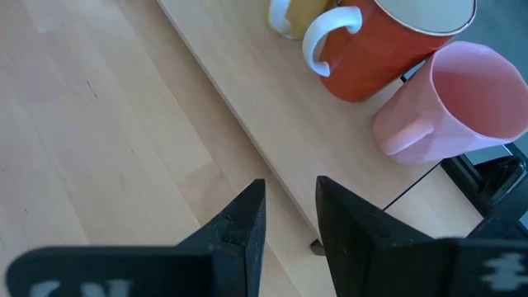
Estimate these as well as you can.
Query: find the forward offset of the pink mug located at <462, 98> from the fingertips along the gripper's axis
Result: 0.152 m
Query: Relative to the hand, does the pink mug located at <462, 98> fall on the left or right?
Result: right
